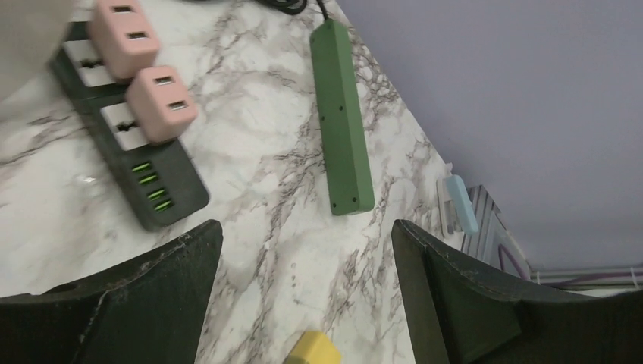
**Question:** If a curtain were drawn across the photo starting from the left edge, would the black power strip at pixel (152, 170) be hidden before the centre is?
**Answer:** yes

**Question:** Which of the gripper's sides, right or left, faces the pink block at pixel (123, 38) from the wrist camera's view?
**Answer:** left

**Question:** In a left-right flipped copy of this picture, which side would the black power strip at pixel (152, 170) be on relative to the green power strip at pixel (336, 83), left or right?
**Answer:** right

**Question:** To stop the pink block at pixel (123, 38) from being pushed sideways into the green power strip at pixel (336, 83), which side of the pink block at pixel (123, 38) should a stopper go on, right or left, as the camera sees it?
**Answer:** right

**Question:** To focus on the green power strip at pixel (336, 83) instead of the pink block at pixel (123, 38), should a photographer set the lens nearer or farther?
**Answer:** farther

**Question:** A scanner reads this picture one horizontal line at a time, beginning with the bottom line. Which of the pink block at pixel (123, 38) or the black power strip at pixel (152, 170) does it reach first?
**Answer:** the black power strip

